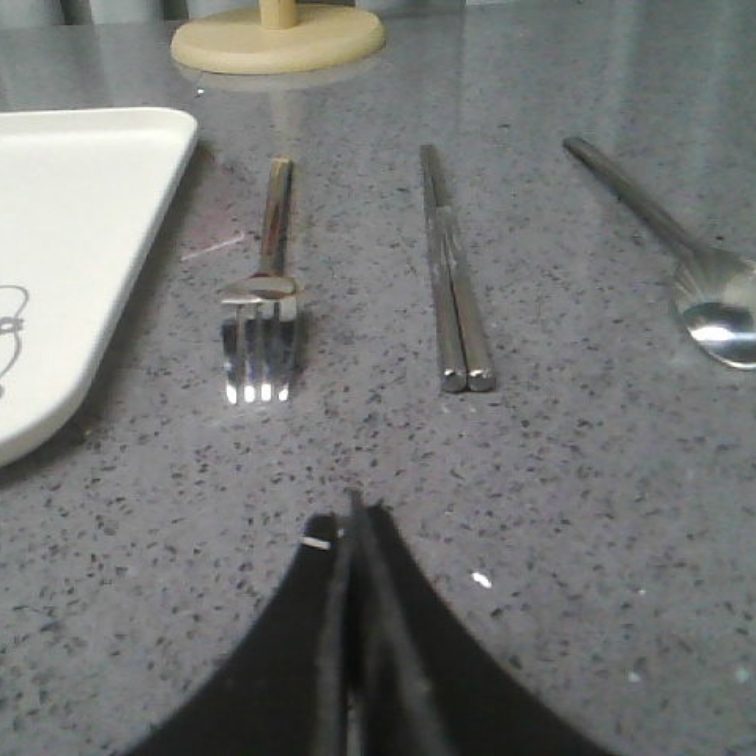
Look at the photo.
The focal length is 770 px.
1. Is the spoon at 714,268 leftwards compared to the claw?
Nope.
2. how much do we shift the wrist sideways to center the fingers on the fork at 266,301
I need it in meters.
Roughly 0.026 m to the left.
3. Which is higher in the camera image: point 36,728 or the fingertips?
In the camera image, the fingertips appear higher than point 36,728.
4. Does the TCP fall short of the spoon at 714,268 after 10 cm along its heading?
Yep.
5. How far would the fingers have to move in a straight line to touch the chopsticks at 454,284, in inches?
Looks like 6.4 in.
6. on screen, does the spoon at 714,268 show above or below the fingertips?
In the image, the spoon at 714,268 is above the fingertips.
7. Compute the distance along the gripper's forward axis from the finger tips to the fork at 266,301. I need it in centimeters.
Roughly 13.3 cm.
